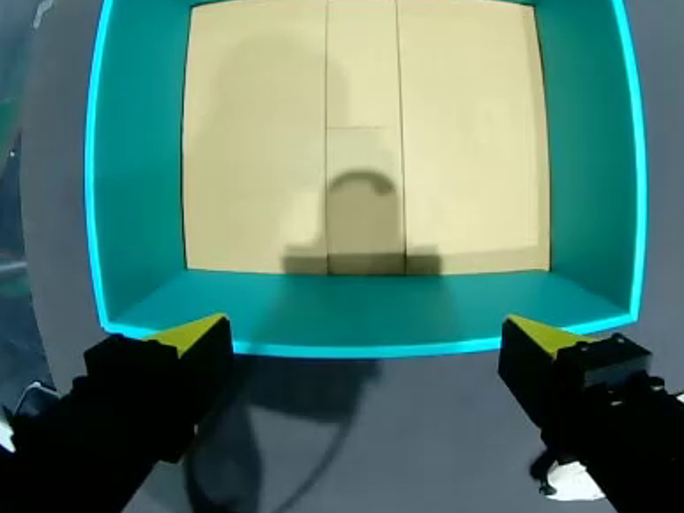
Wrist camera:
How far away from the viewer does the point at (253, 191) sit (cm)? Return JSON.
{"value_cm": 33.5}

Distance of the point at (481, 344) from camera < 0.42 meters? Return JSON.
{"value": true}

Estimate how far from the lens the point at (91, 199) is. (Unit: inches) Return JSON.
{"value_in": 8.3}

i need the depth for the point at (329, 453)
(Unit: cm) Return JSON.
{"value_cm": 39.3}

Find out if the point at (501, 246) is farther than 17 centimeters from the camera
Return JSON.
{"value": true}

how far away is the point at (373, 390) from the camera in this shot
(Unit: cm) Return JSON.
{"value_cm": 37.0}

